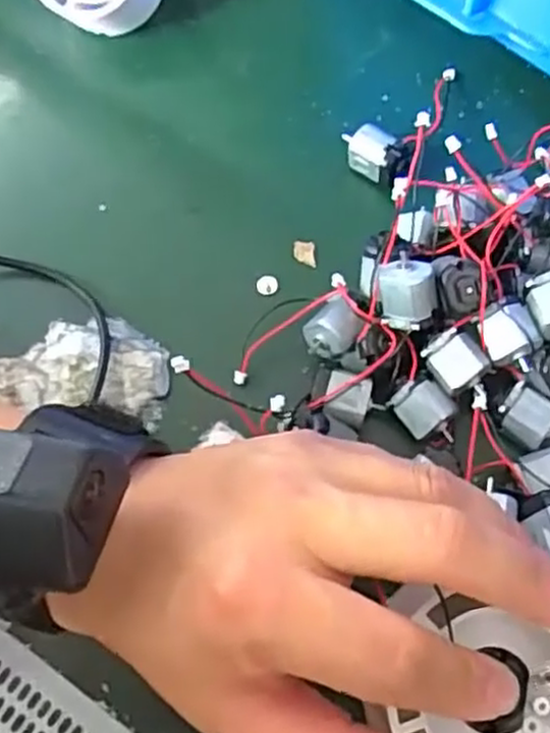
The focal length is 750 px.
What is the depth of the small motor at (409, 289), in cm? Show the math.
Edge pixels: (404, 257), (404, 330)
Real size ≈ 2.6 cm
Size in pixels = 330 − 257 = 73 px
Distance = focal length × real size ÷ size in pixels = 750 × 2.6 ÷ 73 = 26.7 cm
